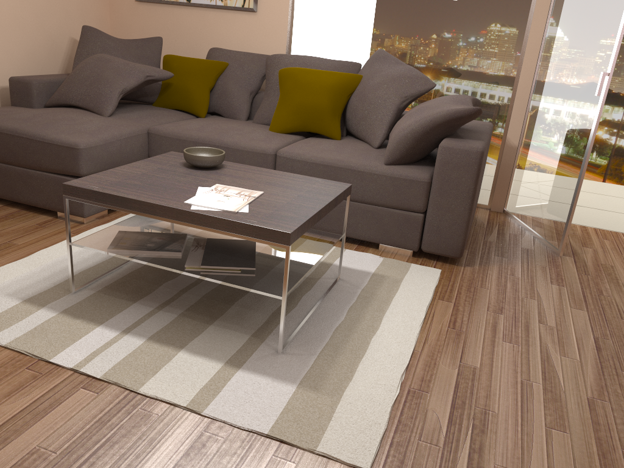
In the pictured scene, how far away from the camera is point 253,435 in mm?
1836

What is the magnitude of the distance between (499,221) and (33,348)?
346 centimetres

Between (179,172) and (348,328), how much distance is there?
3.81 feet

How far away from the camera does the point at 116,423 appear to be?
183cm

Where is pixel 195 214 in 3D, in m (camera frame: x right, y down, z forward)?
(-0.48, -0.08, 2.22)

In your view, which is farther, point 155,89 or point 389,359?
point 155,89

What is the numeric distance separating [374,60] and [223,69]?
1277 millimetres

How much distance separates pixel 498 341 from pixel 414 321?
40 cm

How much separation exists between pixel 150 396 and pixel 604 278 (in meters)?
2.85

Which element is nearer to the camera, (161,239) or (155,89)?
(161,239)

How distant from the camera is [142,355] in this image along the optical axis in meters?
2.19

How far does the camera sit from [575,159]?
142 inches

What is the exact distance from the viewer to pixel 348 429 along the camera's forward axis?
6.20 feet

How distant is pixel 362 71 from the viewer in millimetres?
4102

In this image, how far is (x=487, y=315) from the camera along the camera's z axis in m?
2.81

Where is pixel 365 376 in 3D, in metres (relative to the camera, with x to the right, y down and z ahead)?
(0.22, 0.58, 2.20)

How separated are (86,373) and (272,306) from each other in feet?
3.05

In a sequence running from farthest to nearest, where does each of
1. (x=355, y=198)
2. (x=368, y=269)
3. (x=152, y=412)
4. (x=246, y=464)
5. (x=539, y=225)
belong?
(x=539, y=225) → (x=355, y=198) → (x=368, y=269) → (x=152, y=412) → (x=246, y=464)

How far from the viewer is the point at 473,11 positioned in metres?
4.23

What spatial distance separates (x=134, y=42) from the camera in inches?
184

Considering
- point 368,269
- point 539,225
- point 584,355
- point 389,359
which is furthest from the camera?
point 539,225

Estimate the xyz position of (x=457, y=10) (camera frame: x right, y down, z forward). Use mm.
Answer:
(1152, -1767, 4265)

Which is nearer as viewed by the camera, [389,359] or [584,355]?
[389,359]
